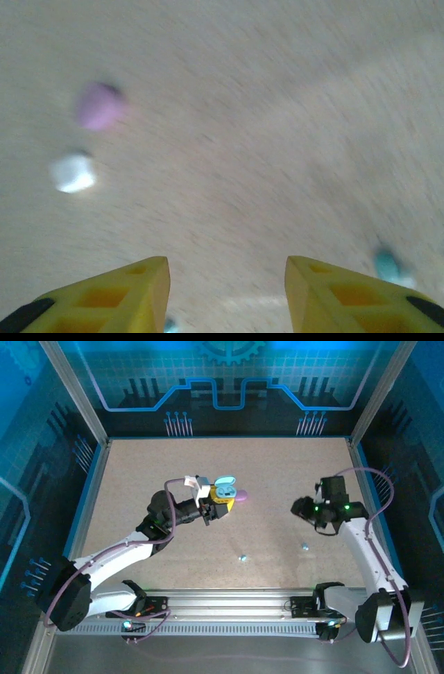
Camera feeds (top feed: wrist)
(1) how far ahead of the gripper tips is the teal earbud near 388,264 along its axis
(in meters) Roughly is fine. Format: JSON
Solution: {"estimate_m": 0.07}
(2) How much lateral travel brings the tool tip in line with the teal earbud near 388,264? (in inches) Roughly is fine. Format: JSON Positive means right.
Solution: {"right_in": 5}
